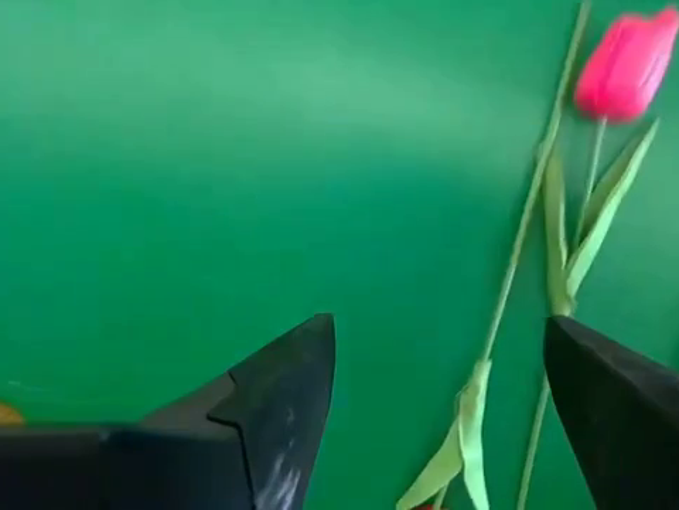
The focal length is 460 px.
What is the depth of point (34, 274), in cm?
26.2
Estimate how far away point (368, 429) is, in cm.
26.9
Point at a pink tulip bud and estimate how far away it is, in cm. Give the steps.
Pixel: (630, 63)
Edges: (599, 44), (662, 76)
Size in pixels = sqrt((662 - 599)^2 + (76 - 44)^2) = 71 px
True size: about 3.1 cm
Depth = focal length * true size / size in pixels = 460 * 3.1 / 71 = 20.1 cm
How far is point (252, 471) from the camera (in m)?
0.063
